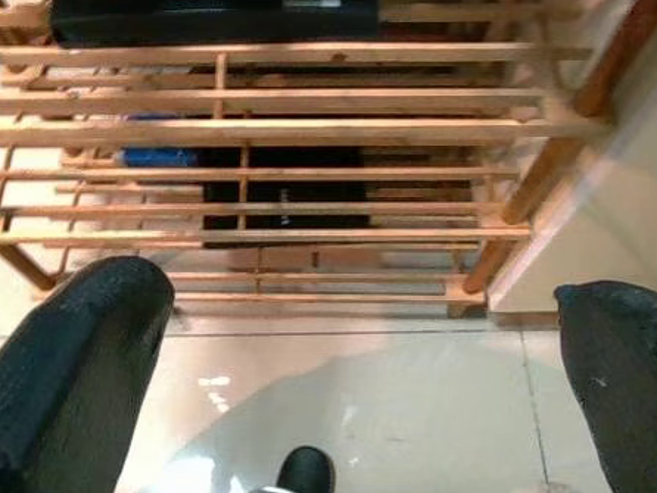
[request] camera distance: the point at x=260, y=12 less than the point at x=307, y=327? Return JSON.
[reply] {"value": true}
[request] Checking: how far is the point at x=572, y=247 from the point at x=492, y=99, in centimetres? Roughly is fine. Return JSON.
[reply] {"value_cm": 22}
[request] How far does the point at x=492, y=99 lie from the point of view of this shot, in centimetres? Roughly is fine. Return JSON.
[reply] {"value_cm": 45}
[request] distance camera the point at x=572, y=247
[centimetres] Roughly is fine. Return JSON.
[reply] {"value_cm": 60}
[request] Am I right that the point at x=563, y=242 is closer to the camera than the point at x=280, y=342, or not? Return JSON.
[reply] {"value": true}
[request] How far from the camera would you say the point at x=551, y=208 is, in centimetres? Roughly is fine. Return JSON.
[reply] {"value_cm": 55}
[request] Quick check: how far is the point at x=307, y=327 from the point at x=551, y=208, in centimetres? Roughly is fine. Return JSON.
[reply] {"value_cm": 37}
